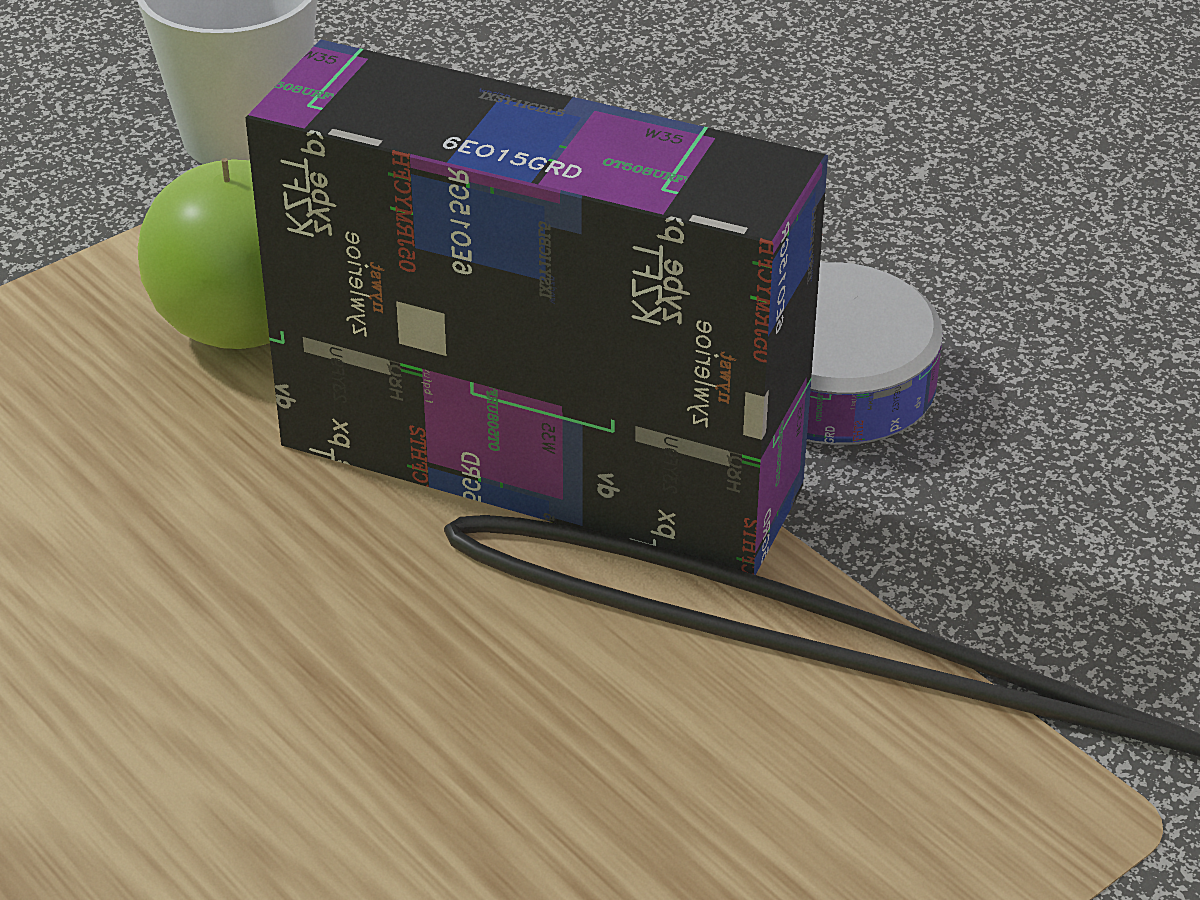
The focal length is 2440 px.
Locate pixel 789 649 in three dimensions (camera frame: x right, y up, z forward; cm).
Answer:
(6.9, -7.3, 88.7)

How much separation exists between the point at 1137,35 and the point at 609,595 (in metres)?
0.489

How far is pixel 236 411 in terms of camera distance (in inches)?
39.18

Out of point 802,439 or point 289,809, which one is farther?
point 802,439

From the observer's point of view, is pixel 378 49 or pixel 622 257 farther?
pixel 378 49

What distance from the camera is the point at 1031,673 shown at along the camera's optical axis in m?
0.874

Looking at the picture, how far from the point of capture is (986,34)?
122.2 centimetres

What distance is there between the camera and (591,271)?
2.812 ft

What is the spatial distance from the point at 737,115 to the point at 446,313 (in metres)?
0.314

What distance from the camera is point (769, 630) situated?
0.891m

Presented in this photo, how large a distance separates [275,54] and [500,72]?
0.144 meters

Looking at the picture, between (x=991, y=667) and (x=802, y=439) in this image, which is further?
(x=802, y=439)

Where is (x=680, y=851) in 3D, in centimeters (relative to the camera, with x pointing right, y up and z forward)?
(2.7, -13.5, 82.0)

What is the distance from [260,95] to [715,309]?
0.337 meters

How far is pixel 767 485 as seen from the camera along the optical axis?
90.1 cm

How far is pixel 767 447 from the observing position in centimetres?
88.6

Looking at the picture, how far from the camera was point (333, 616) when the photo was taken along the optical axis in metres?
0.905

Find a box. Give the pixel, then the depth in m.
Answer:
[539, 299], 0.875 m
